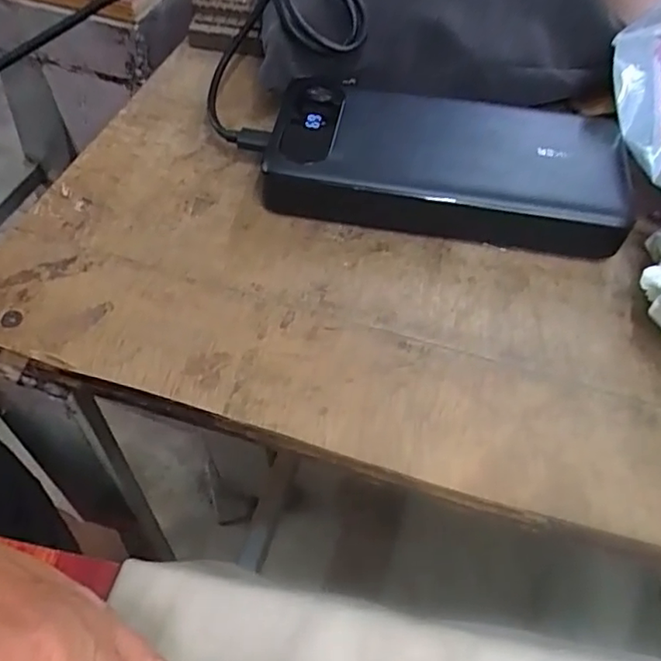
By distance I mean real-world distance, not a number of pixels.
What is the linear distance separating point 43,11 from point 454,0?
0.343 metres

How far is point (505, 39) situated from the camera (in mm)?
289

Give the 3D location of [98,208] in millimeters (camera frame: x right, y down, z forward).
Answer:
(-101, -53, 266)

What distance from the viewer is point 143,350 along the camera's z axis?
0.225m

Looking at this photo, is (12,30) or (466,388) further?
(12,30)

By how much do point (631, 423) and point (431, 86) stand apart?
18.0 centimetres

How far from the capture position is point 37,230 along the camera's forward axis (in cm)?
25.6

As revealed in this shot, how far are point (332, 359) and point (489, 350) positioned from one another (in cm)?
6.0

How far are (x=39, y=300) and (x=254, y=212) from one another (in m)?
0.095

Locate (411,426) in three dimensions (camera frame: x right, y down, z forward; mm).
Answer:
(28, 33, 212)

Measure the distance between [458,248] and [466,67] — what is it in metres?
0.099

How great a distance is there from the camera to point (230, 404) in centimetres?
21.3

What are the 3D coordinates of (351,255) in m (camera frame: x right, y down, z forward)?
(0.009, -0.032, 0.257)

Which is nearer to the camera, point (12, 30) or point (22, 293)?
point (22, 293)

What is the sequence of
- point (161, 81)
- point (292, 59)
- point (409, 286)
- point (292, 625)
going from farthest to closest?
point (161, 81), point (292, 59), point (409, 286), point (292, 625)

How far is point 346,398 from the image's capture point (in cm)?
21.7

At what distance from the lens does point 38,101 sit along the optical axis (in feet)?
3.132

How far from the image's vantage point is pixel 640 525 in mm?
195

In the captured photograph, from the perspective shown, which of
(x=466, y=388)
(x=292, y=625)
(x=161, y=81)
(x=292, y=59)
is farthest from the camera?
(x=161, y=81)

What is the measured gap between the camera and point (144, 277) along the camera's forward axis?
0.800 ft

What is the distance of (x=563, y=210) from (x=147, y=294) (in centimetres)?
17.0

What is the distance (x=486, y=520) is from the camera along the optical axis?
28.0cm

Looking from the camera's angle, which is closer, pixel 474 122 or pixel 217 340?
pixel 217 340
